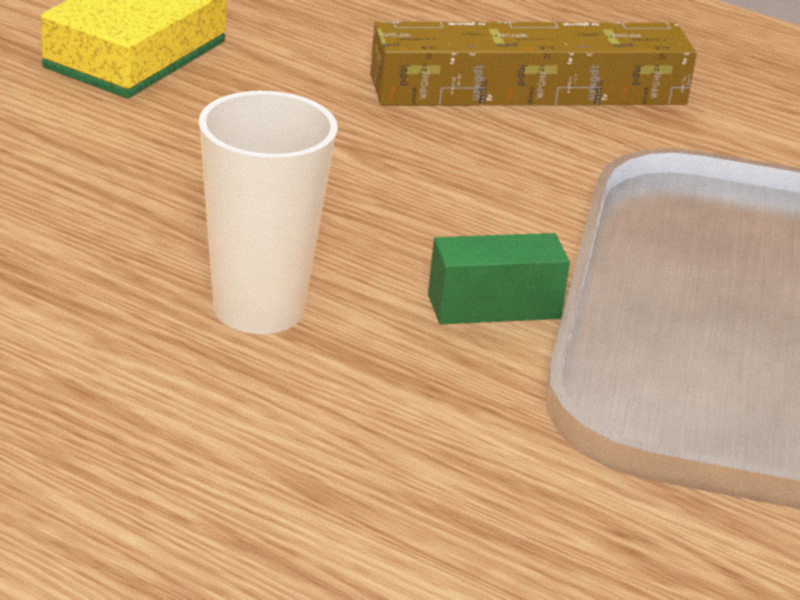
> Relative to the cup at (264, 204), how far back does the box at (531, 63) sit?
approx. 26.5 cm
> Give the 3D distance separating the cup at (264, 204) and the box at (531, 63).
approx. 31.8 cm
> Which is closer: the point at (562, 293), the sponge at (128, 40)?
the point at (562, 293)
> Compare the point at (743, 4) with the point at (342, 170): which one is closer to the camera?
the point at (342, 170)
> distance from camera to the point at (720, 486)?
approx. 89.0 cm
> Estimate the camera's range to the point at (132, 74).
approx. 115.8 cm
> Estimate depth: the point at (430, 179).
approx. 111.4 cm
